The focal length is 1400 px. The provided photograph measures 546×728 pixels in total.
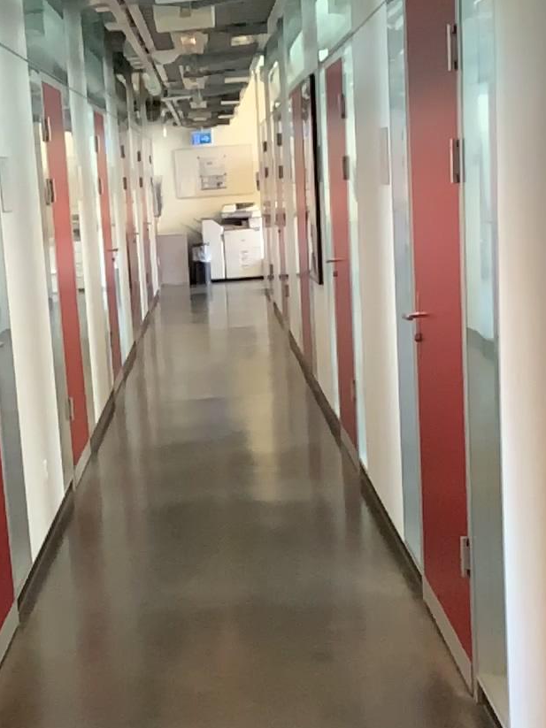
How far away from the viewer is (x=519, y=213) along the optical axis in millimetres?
3102

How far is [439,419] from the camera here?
4.27 meters

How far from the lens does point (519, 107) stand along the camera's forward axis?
3.06 m

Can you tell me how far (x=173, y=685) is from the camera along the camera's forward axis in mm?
4436

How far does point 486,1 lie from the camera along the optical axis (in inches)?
132
